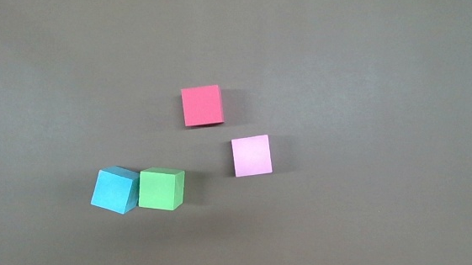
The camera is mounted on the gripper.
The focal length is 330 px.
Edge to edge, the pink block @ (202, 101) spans 6.1 cm.
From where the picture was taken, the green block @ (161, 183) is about 53.0 cm away.
